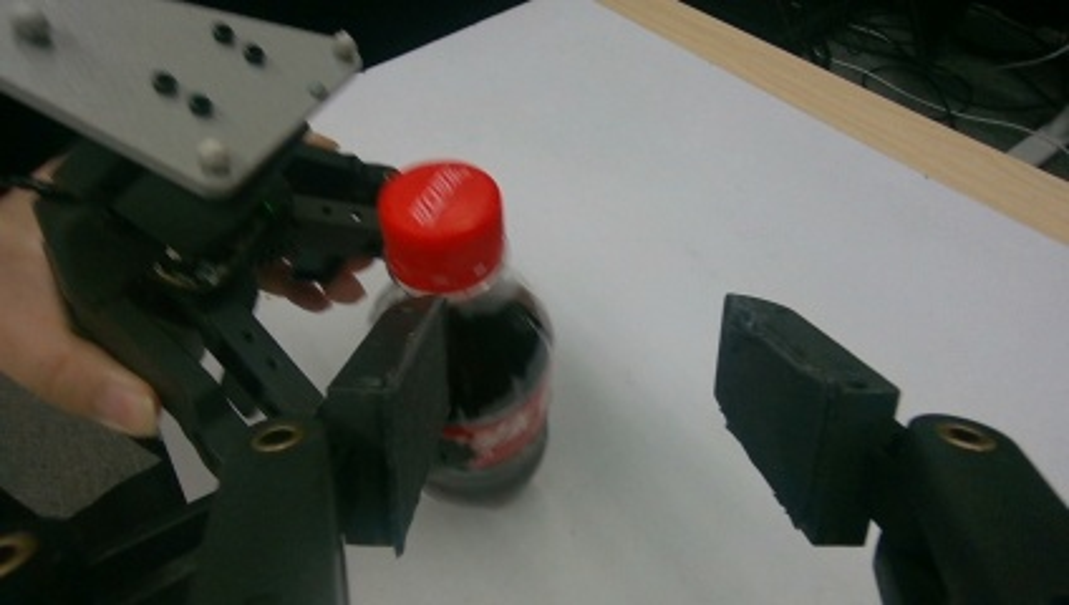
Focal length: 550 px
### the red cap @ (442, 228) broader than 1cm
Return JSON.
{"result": true}

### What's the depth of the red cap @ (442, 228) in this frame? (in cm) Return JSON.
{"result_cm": 12.6}

